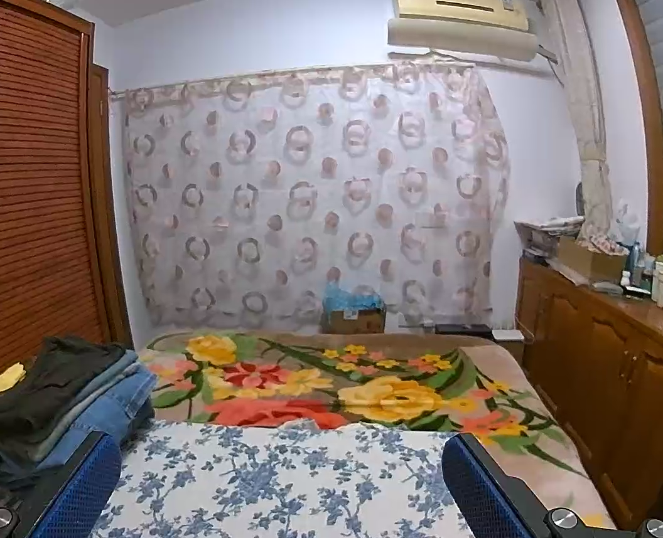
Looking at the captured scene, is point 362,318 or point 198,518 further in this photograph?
point 362,318

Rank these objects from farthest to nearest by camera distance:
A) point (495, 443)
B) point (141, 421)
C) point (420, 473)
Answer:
1. point (495, 443)
2. point (141, 421)
3. point (420, 473)

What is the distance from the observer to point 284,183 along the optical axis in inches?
87.39

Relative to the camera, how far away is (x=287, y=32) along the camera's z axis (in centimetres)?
206.3

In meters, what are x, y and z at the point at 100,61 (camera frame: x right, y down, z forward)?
(-1.405, -1.432, 2.002)

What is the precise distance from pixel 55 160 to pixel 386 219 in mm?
1660

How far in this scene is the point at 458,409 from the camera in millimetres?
1039

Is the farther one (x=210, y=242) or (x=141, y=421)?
(x=210, y=242)

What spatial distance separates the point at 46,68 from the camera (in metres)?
1.00

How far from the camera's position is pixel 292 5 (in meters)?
2.03

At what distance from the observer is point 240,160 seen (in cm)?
222.0

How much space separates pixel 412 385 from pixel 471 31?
6.208ft

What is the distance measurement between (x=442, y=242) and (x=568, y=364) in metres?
0.96

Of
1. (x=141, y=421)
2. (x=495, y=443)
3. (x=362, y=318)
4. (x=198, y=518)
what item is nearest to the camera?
(x=198, y=518)

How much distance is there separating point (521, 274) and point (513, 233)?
0.789 ft

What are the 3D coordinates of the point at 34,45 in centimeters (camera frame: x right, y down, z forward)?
(-95.7, -84.0, 91.7)

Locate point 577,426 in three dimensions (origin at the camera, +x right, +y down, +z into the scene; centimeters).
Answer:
(107.6, 60.4, 135.5)

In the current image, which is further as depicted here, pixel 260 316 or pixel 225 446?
pixel 260 316

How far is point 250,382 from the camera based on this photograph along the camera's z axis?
1.17m

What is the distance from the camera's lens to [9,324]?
0.88 m

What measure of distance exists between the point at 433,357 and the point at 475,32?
5.773 feet

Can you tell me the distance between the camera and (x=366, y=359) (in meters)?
1.36

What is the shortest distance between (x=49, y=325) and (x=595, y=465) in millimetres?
2069
